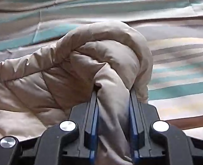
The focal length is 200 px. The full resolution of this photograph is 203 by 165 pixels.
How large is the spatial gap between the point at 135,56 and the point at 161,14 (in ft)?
1.17

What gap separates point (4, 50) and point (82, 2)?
0.882 feet

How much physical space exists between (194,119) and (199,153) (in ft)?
0.56

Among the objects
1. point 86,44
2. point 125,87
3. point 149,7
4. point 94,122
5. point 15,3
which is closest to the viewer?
point 94,122

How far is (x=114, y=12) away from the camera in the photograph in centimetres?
47.5

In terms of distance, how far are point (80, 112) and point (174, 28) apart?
0.29m

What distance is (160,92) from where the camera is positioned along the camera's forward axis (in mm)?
253

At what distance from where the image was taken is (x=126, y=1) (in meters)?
0.50

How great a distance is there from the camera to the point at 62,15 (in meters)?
0.50

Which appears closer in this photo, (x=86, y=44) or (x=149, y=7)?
(x=86, y=44)

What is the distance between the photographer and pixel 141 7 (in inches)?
18.54

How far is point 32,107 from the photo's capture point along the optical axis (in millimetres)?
195

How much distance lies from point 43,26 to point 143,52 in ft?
1.35

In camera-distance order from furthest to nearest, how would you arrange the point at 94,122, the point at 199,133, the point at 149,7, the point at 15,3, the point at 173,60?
the point at 15,3 > the point at 149,7 > the point at 173,60 > the point at 199,133 > the point at 94,122

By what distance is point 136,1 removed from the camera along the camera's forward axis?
49.3 cm

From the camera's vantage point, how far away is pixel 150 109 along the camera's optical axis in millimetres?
95

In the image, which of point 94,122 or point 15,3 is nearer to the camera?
point 94,122

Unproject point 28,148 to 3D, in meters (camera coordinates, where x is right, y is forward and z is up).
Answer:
(-0.031, 0.077, -0.030)

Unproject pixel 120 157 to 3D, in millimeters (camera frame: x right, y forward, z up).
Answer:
(9, 91, -37)

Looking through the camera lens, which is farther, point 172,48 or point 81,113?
point 172,48

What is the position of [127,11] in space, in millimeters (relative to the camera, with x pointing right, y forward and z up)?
(65, 470, 179)

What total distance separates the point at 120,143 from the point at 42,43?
38.2cm

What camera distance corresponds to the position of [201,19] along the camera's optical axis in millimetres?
328
